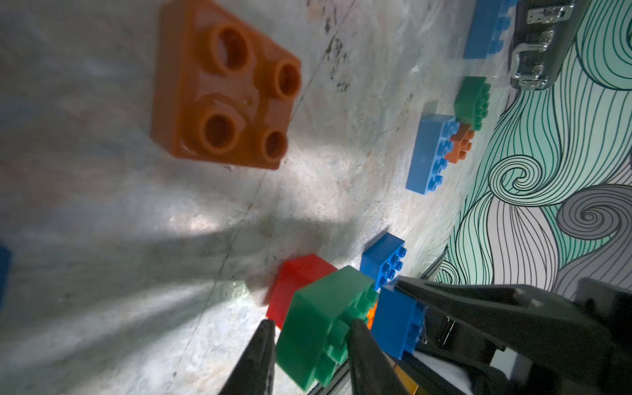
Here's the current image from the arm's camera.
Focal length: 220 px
[request] From the wrist camera view, how far is the green brick at (339, 299) from the fingertips? No need to be exact.
[reply] 16 mm
